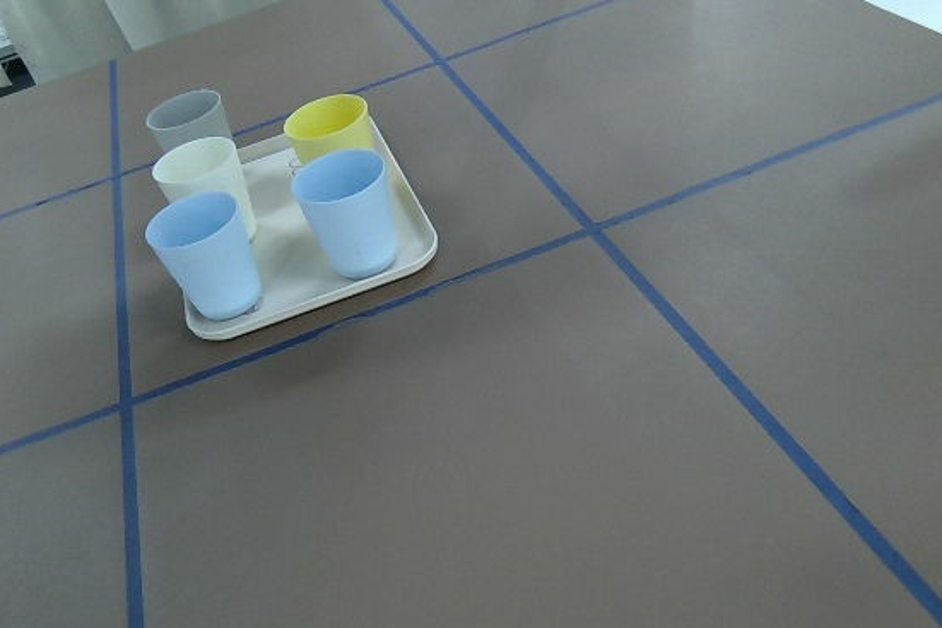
> What's the grasp width for the pale blue cup @ x=195, y=235 (millimetres)? Tell me briefly.
Close to 64 mm.
> The pale blue cup @ x=195, y=235, length end to end (millimetres)? Tell me briefly.
Looks like 102 mm.
